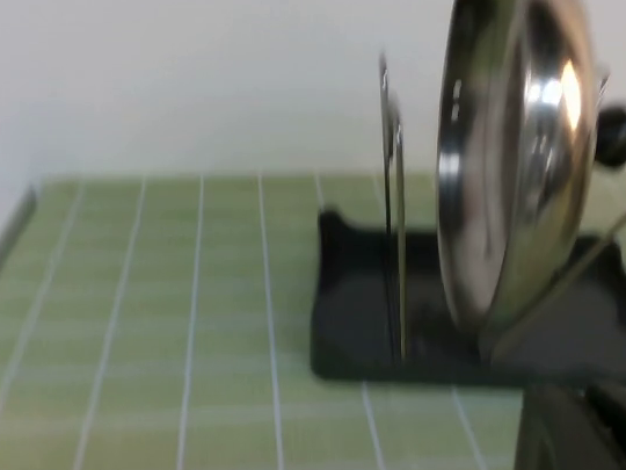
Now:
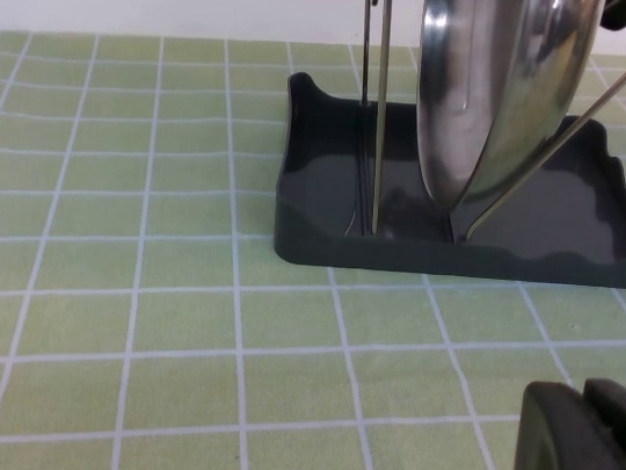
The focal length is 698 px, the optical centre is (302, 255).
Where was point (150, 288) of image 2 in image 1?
[196, 414]
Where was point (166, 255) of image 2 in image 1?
[210, 382]
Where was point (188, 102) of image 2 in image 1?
[227, 236]
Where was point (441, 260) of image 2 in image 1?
[468, 377]
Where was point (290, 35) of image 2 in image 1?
[317, 169]
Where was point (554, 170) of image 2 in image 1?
[573, 284]
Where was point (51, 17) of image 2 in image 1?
[103, 167]
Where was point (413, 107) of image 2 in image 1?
[433, 231]
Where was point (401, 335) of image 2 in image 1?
[435, 453]
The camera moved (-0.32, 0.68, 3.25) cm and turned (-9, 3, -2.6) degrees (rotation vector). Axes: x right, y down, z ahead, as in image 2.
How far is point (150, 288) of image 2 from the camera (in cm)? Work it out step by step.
In image 1: (196, 414)
Lens distortion: small
Corrected for the turn = (196, 414) rotated by (9, -3, 2.6) degrees = (156, 297)
Shift in y = 297 - 288 = 9 px, too small to triangulate
Estimated depth ≈ 35.2 cm
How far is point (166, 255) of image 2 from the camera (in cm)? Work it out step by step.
In image 1: (210, 382)
Lens distortion: small
Corrected for the turn = (210, 382) rotated by (9, -3, 2.6) degrees = (171, 267)
Shift in y = 267 - 255 = 12 px
Pixels from centre = 267 - 255 = 12 px
Depth = (focal length × move down - pixels from centre × move ahead) / shift = (698 × 0.68 - 12 × 3.25) / 12 = (474.64 - 39) / 12 = 435.64 / 12 = 36.3 cm
